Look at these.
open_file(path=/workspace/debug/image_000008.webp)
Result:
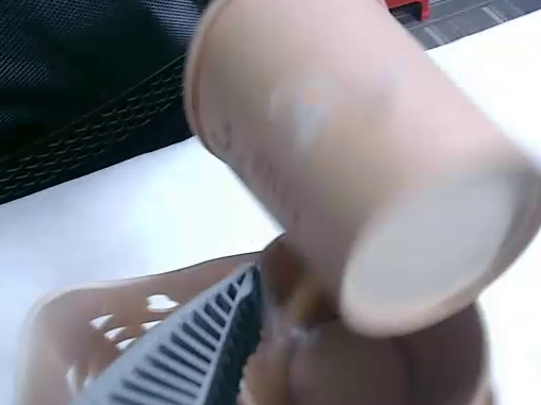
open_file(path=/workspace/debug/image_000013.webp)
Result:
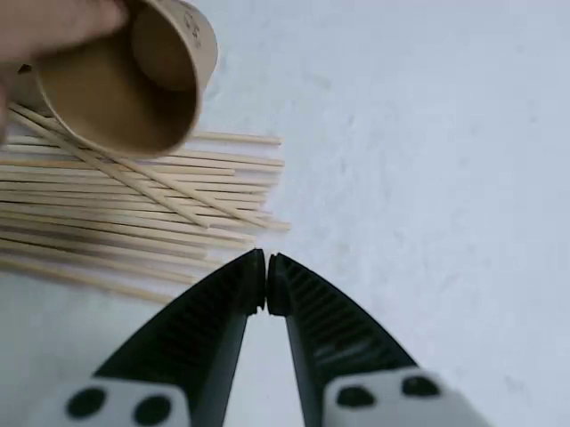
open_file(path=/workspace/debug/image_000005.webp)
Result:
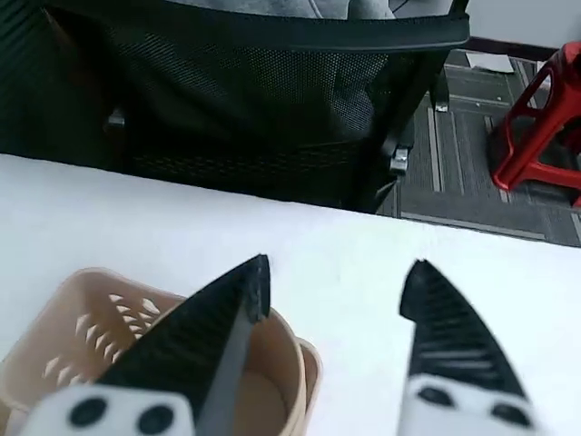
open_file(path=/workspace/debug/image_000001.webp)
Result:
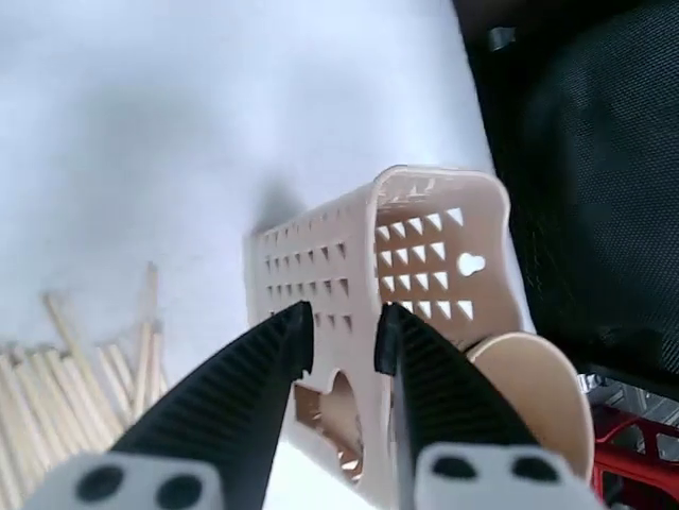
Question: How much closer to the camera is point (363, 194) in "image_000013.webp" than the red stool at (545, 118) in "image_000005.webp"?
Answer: 97.9 centimetres.

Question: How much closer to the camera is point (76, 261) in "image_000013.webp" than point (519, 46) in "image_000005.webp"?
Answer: 161.4 centimetres.

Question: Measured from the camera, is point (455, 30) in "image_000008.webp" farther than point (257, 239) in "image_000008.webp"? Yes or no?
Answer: Yes.

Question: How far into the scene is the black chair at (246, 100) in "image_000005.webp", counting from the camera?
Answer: 54.6 centimetres.

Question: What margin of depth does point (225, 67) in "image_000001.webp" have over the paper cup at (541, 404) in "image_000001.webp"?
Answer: 11.2 centimetres.

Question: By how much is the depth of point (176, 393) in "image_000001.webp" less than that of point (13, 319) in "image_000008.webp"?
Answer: 19.3 centimetres.

